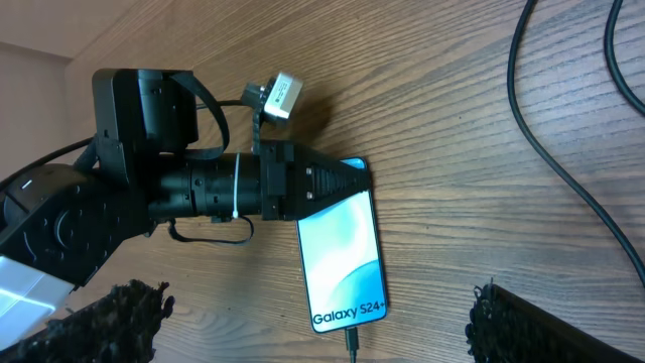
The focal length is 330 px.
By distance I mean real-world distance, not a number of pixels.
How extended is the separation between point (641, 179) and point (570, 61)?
0.092 meters

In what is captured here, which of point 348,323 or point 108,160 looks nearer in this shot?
point 108,160

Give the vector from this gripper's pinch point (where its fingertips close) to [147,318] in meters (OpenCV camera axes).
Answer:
(-0.047, 0.003, -0.006)

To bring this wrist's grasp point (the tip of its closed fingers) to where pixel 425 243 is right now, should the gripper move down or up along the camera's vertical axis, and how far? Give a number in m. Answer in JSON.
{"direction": "down", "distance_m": 0.023}

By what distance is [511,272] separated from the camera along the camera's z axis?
258mm

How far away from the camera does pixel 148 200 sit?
260mm

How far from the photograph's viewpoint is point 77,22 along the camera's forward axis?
24.74 inches

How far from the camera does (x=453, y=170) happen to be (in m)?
0.280

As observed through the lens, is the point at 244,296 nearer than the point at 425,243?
No

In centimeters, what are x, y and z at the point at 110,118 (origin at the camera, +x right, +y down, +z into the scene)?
(-15.0, -4.4, 23.2)

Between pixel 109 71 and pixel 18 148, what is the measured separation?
0.757m

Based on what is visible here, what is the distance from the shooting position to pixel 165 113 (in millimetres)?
247

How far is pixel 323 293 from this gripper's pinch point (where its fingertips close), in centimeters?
23.6

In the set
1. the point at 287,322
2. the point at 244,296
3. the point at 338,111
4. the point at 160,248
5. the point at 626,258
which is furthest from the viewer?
the point at 160,248

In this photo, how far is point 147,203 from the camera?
257 mm

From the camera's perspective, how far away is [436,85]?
28.4cm

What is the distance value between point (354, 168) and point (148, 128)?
6.91 inches

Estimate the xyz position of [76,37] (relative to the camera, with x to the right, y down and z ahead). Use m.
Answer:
(-0.511, -0.298, 0.681)

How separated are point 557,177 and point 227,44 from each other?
40.8 centimetres

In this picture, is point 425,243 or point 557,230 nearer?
point 557,230

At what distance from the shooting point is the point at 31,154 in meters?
0.769

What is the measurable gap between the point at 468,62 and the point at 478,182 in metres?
0.099

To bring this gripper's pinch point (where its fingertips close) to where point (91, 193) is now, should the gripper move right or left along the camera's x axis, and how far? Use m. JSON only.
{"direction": "left", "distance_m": 0.151}

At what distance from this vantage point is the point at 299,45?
371 millimetres

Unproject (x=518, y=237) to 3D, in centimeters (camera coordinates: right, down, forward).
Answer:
(15.5, 4.5, 25.4)

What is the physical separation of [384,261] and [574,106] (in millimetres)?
200

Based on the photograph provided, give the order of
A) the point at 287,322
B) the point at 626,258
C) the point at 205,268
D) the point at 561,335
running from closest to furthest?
the point at 561,335
the point at 626,258
the point at 287,322
the point at 205,268
